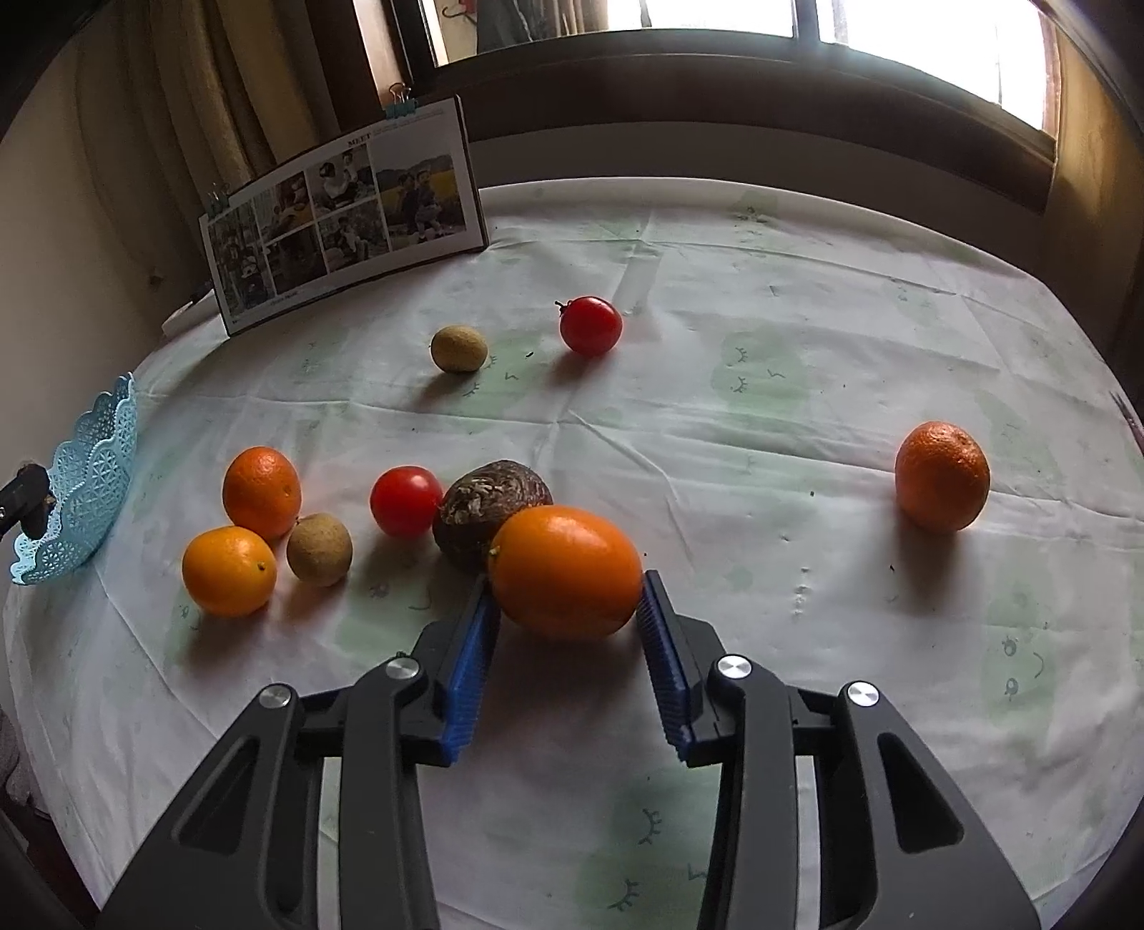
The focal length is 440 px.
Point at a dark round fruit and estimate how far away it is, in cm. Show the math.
Position in the image: (482, 498)
Opposite edges: (442, 552), (528, 468)
Size in the image = sqrt((528 - 442)**2 + (552 - 468)**2) = 120 px
Physical size ~ 3.9 cm
Depth = focal length * physical size / size in the image = 440 * 3.9 / 120 = 14.3 cm
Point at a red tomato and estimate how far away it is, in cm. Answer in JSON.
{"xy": [407, 495], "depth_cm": 14.2}
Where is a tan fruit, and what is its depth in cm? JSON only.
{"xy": [319, 550], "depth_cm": 13.2}
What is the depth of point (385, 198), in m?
0.29
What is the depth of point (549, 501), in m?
0.14
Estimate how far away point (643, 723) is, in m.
0.10
